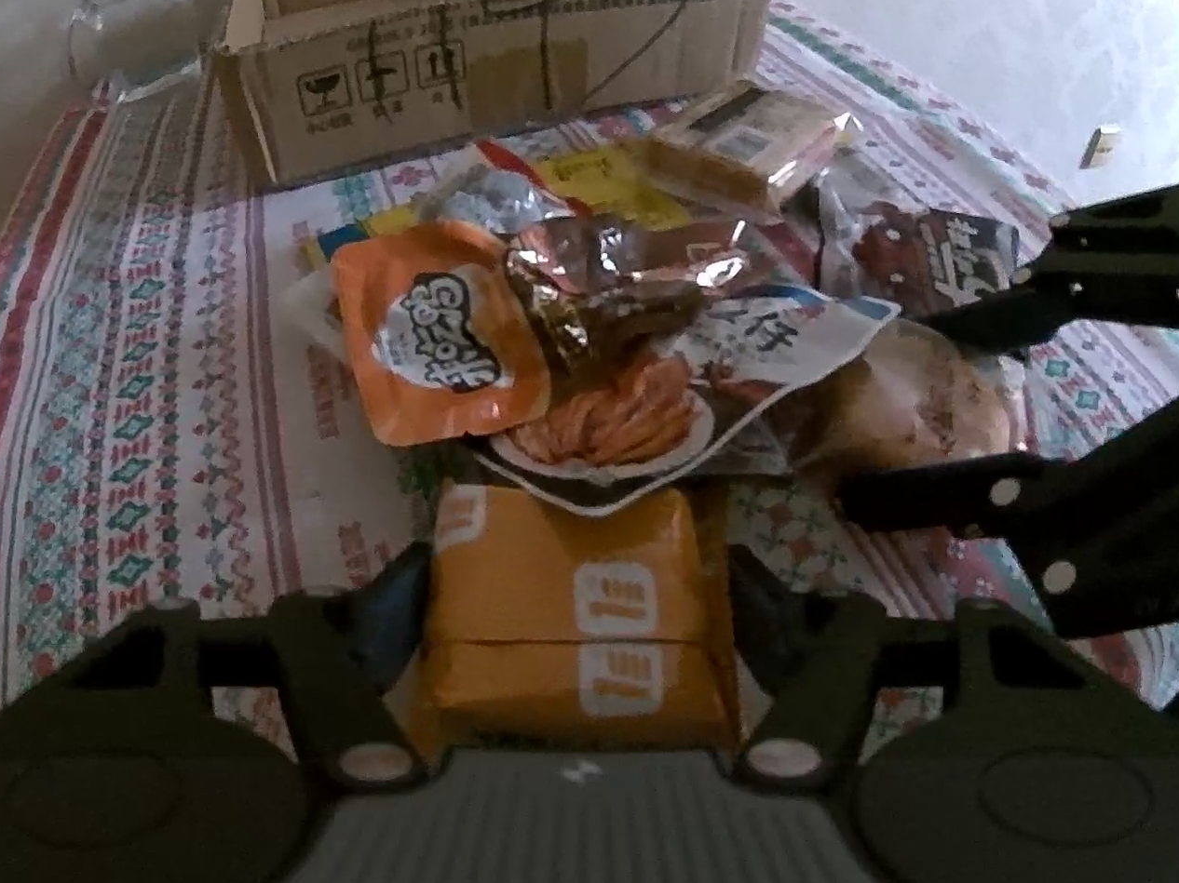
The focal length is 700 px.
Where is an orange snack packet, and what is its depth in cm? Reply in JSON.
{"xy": [445, 354], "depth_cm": 18.0}
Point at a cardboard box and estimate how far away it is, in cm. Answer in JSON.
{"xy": [378, 31], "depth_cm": 23.8}
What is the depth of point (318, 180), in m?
0.280
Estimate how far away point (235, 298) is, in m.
0.232
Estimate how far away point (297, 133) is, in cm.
25.7
